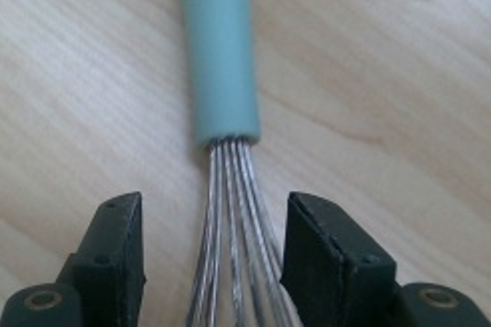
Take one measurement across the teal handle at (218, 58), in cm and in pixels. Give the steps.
True size: about 2.1 cm
Edges: (188, 61), (251, 56)
Size in pixels = sqrt((251 - 188)^2 + (61 - 56)^2) = 63 px
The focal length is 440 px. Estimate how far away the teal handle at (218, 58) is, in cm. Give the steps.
Distance from the camera = focal length * true size / size in pixels = 440 * 2.1 / 63 = 14.7 cm
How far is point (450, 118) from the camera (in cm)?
16.9
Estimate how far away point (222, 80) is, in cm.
13.9
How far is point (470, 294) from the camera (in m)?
0.163
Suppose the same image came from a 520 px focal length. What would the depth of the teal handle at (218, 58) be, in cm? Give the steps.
Distance from the camera = focal length * true size / size in pixels = 520 * 2.1 / 63 = 17.3 cm
